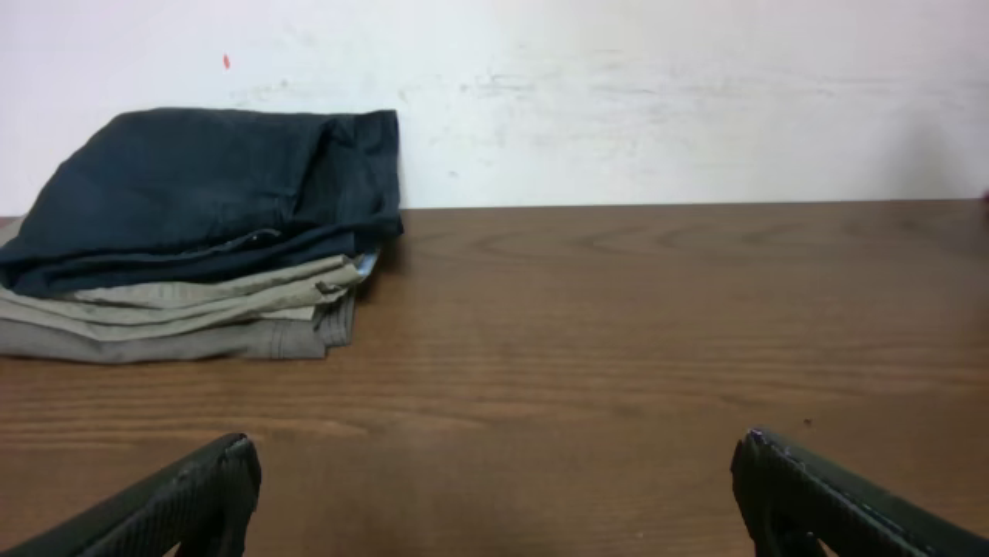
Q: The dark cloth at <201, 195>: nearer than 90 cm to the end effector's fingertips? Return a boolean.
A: True
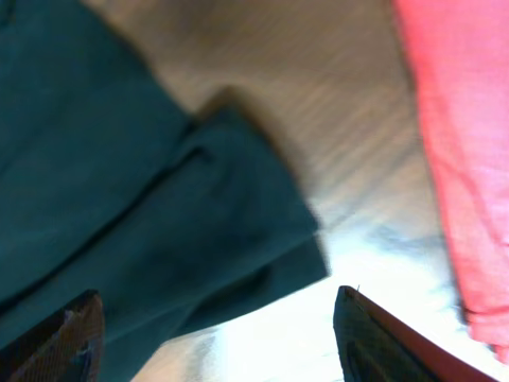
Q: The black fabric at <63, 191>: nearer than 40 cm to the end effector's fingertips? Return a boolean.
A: True
